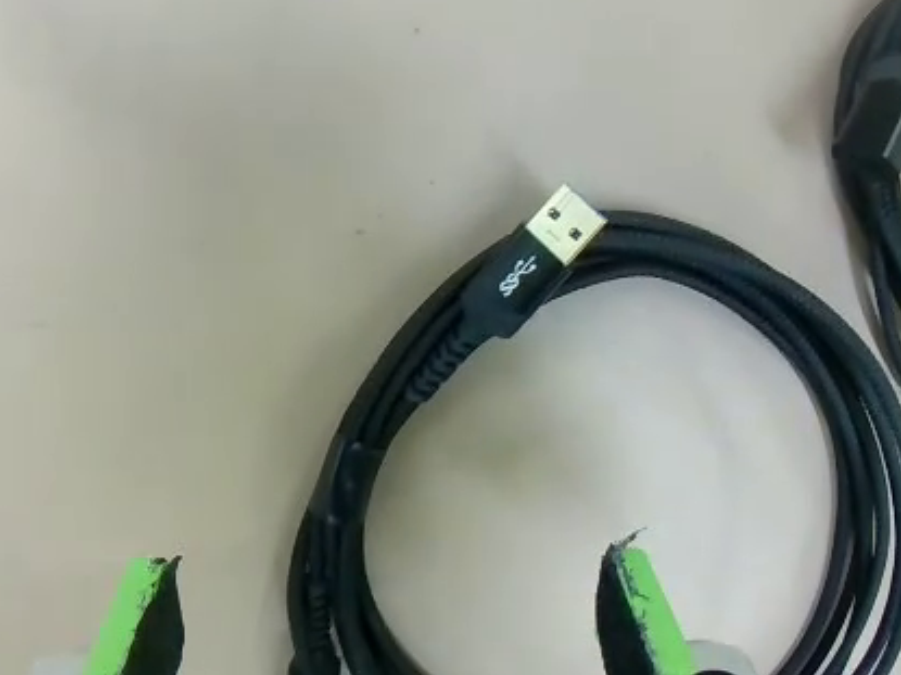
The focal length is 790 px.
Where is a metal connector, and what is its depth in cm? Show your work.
Pixel: (567, 222)
Opposite edges: (544, 246), (587, 203)
Apparent span = √((587 − 544)² + (246 − 203)²) = 61 px
True span ≈ 1.3 cm
Distance from the camera = focal length × true span ÷ apparent span = 790 × 1.3 ÷ 61 = 16.8 cm
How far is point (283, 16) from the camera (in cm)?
17.8
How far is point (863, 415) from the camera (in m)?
0.18
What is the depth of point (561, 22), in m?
0.18
